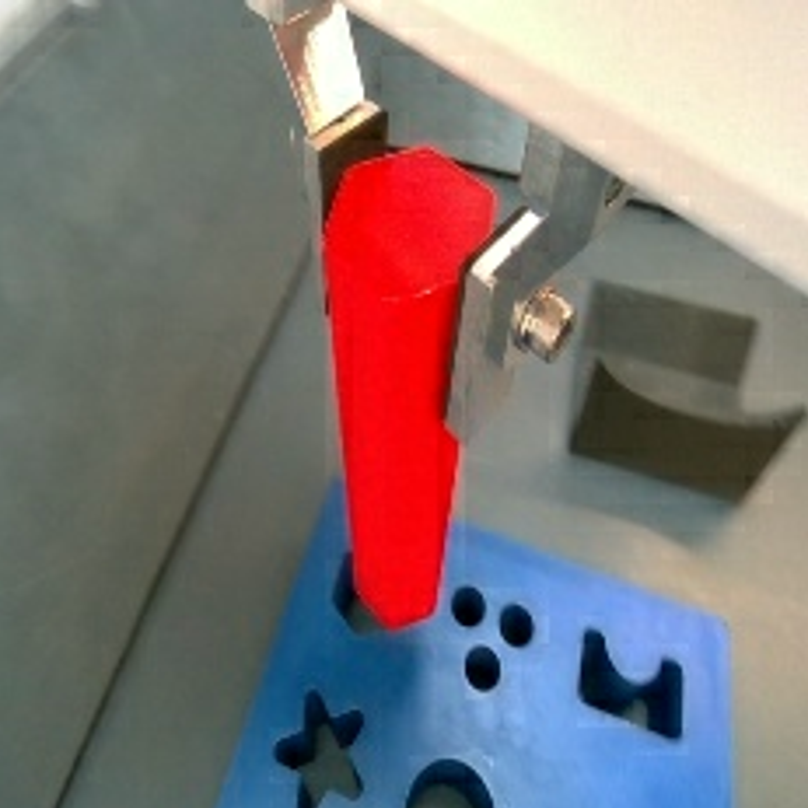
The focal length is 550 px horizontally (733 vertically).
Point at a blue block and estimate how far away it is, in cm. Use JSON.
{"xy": [582, 715], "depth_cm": 27.4}
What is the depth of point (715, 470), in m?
0.364
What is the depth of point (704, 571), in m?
0.356
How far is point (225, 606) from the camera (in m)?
0.361
